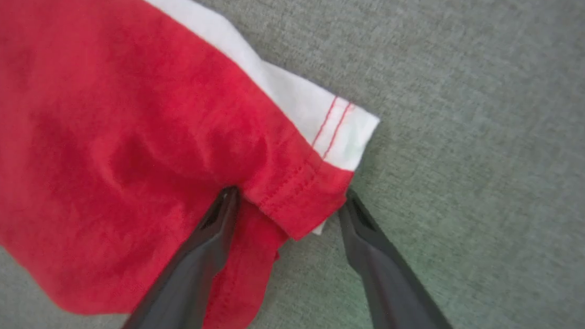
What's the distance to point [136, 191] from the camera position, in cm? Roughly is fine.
Maybe 10 centimetres.
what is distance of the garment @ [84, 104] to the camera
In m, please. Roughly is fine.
Roughly 0.10 metres.
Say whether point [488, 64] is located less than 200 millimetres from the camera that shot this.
yep
